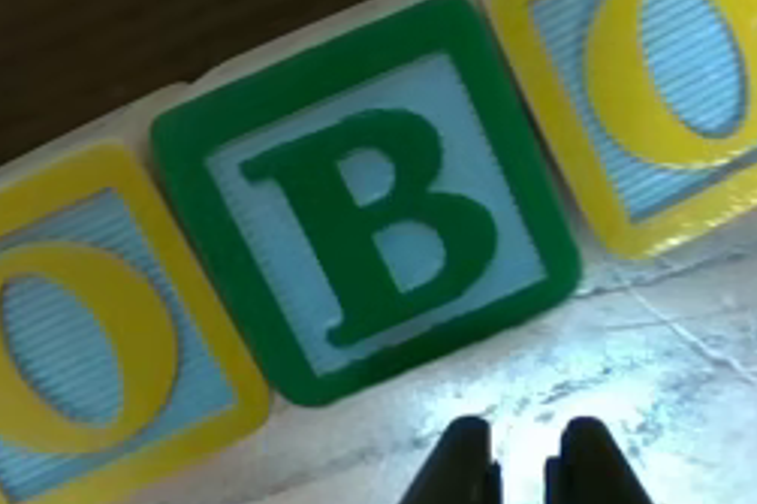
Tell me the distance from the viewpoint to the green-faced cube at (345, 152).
I'd say 83 mm.

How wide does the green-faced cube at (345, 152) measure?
My estimate is 30 mm.

